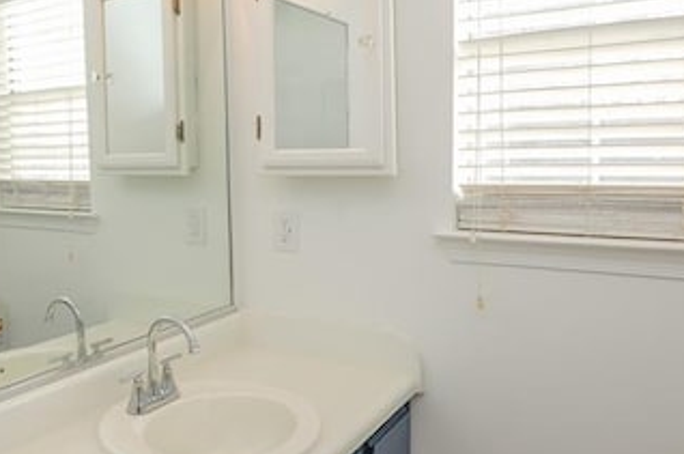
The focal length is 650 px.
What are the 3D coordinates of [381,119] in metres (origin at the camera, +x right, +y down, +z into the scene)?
(0.09, -0.27, 1.66)

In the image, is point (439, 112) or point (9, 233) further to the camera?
point (439, 112)

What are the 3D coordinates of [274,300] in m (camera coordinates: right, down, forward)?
(-0.21, 0.22, 1.97)

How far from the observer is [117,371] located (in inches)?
60.1

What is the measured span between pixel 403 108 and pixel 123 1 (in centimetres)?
77

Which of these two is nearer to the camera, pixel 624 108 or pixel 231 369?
pixel 624 108

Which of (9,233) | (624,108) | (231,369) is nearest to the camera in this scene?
(9,233)

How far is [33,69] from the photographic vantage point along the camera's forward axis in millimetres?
1329

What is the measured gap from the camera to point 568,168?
1597mm

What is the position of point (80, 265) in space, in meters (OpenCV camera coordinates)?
(-0.62, 0.09, 1.47)

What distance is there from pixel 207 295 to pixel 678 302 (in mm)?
1138

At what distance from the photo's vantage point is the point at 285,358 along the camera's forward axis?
1.91m

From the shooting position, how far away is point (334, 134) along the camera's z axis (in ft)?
5.67

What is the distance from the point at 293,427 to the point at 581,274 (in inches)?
29.0

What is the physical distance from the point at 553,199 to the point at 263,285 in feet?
2.74

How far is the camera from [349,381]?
68.7 inches

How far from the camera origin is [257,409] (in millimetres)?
1610

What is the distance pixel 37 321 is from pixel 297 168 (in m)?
0.77

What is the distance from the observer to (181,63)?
69.5 inches

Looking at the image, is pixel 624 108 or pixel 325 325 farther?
pixel 325 325

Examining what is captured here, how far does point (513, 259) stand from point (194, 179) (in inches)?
33.8

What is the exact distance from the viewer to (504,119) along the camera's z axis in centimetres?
164

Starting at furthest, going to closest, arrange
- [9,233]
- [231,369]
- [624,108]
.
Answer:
[231,369]
[624,108]
[9,233]
